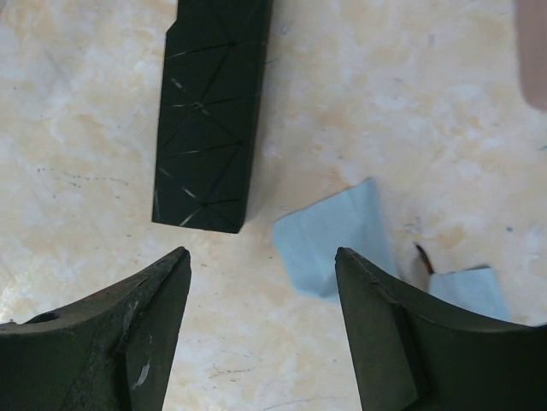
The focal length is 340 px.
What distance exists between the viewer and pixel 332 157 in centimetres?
22.2

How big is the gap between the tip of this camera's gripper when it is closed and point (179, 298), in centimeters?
4.1

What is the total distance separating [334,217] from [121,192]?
0.15 metres

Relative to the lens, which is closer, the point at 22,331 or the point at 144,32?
the point at 22,331

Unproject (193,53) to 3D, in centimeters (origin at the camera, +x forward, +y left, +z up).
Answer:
(18.3, 4.4, 8.5)

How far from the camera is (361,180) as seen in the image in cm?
22.3

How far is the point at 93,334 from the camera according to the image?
0.218ft

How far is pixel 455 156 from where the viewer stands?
0.709 ft

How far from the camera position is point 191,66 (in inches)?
7.24

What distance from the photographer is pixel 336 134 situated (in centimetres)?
22.0

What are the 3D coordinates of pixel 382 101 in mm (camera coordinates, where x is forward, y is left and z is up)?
(215, -70, 69)

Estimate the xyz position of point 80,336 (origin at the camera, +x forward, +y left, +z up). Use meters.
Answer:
(0.062, 0.036, -0.024)

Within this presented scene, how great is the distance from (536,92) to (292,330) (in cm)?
22.1

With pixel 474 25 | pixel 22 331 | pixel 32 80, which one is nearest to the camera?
pixel 22 331

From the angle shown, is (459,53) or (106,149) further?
(106,149)

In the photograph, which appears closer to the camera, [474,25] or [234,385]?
[474,25]

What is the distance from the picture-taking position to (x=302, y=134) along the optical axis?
0.727 feet

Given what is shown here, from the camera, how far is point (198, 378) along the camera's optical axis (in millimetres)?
254

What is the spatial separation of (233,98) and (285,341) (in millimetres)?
171

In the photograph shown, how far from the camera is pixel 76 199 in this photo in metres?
0.24

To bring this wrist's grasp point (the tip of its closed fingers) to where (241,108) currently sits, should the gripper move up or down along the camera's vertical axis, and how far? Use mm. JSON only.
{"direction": "up", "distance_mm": 77}

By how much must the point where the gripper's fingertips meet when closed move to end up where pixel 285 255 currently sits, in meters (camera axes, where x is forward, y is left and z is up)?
(0.086, -0.012, -0.013)

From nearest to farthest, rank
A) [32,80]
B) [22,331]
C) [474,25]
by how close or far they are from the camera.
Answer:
[22,331]
[474,25]
[32,80]

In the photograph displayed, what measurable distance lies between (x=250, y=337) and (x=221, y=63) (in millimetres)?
186

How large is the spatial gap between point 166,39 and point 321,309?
0.645 feet

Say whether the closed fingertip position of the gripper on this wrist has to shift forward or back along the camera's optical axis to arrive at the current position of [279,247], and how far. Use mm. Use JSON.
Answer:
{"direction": "forward", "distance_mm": 85}

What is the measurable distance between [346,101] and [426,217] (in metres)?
0.09
